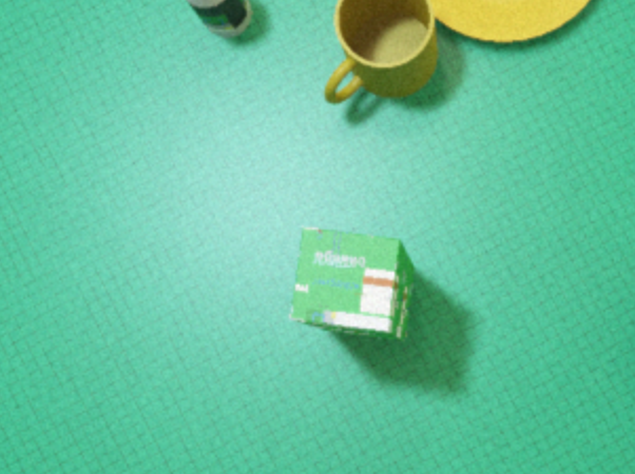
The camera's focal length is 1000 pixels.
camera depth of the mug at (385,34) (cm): 92.1
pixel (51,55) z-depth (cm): 96.9
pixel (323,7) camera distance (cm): 93.7
